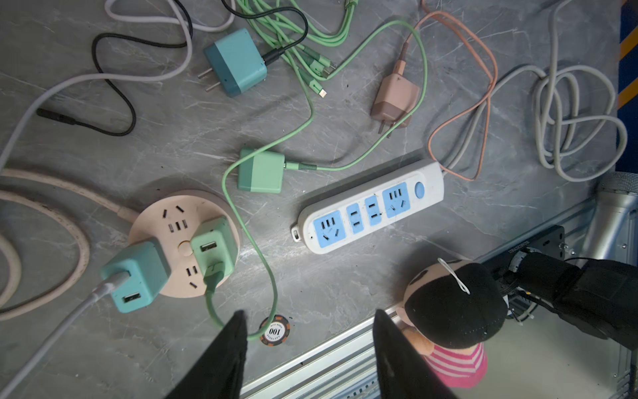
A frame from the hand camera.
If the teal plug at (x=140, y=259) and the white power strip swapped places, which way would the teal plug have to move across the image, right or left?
right

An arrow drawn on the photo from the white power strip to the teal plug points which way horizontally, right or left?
left

